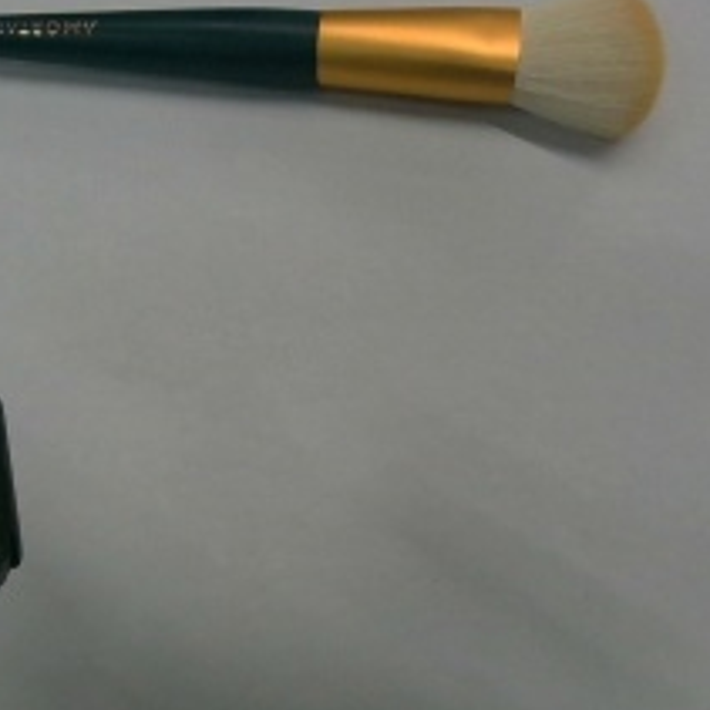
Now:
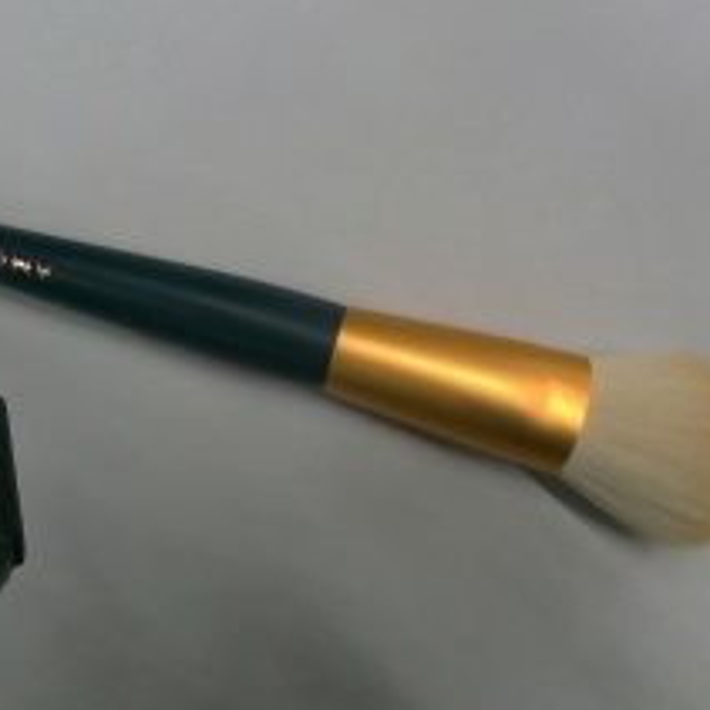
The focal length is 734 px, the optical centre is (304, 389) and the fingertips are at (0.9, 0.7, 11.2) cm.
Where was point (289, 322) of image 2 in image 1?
[279, 25]
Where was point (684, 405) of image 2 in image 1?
[598, 16]
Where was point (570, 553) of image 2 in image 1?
[537, 187]
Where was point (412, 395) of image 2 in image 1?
[386, 59]
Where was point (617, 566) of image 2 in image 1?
[581, 182]
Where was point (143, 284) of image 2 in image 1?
[165, 24]
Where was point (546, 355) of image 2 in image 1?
[486, 10]
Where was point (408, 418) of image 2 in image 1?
[386, 84]
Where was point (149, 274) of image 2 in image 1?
[169, 17]
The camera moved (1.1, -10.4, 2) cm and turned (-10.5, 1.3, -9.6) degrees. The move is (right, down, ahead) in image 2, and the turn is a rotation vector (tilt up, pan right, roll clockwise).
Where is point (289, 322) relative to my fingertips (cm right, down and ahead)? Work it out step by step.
Same point in image 1: (279, 25)
Lens distortion: small
Corrected for the turn = (279, 25) rotated by (10.5, -1.3, 9.6) degrees = (339, -161)
Disparity in y = -161 - 322 = -483 px
Pixels from centre = -161 - 389 = -550 px
Depth = (focal length · move down - pixels from centre · move ahead) / disparity = (734 · (-10.4) - (-550) · 2) / (-483) = (-7633.6 - (-1100)) / (-483) = -6533.6 / (-483) = 13.5 cm
Right of the camera = (x - centre x) · depth / focal length = (289 - 304) · 13.5 / 734 = -0.3 cm
Down from the camera = (y - centre y) · depth / focal length = (322 - 389) · 13.5 / 734 = -1.2 cm
From the fingertips = (right, down, depth) - fingertips = (-0.3, -1.2, 13.5) - (0.9, 0.7, 11.2) = (-1.2, -1.9, 2.3) cm
Between the fingers? no
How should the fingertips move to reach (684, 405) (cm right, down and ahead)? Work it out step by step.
Same point in image 1: (598, 16)
Lens distortion: small
Corrected for the turn = (598, 16) rotated by (10.5, -1.3, 9.6) degrees = (687, -105)
Disparity in y = -105 - 405 = -510 px
Pixels from centre = -105 - 389 = -494 px
Depth = (focal length · move down - pixels from centre · move ahead) / disparity = (734 · (-10.4) - (-494) · 2) / (-510) = (-7633.6 - (-988)) / (-510) = -6645.6 / (-510) = 13.0 cm
Right of the camera = (x - centre x) · depth / focal length = (684 - 304) · 13.0 / 734 = 6.7 cm
Down from the camera = (y - centre y) · depth / focal length = (405 - 389) · 13.0 / 734 = 0.3 cm
From the fingertips = (right, down, depth) - fingertips = (6.7, 0.3, 13.0) - (0.9, 0.7, 11.2) = (5.8, -0.4, 1.8) cm
Between the fingers? no
